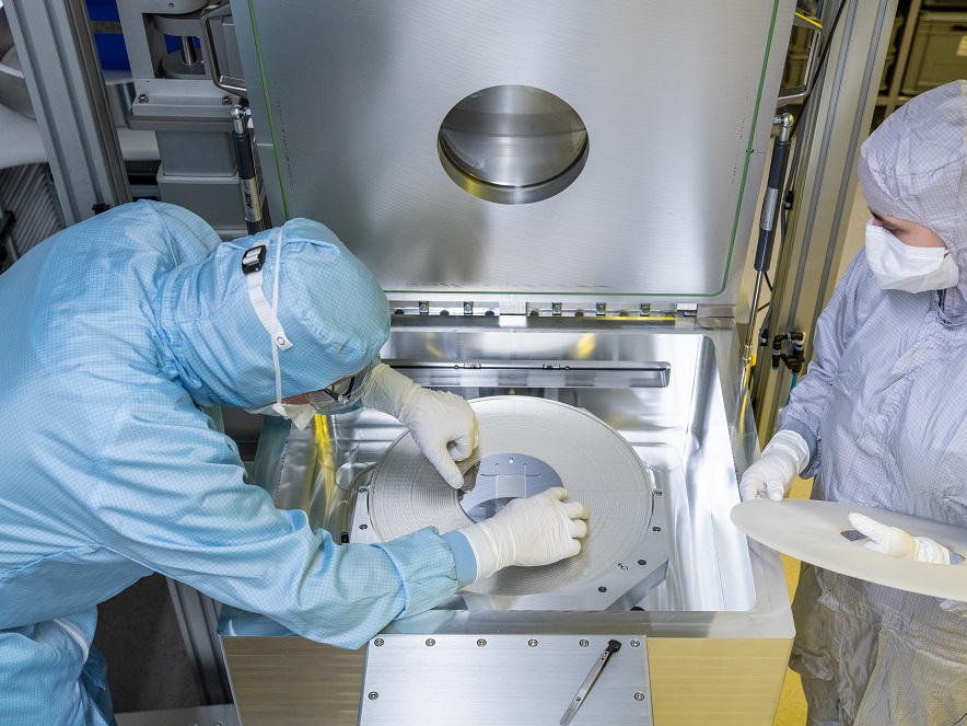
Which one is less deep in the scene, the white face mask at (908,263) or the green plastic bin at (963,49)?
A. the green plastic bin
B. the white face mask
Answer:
B. the white face mask
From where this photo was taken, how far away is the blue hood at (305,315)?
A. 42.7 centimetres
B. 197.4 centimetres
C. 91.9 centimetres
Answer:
B. 197.4 centimetres
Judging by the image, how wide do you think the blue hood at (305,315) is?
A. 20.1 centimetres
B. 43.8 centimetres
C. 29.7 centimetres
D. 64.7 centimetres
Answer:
C. 29.7 centimetres
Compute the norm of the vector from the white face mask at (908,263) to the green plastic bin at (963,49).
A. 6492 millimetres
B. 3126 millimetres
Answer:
B. 3126 millimetres
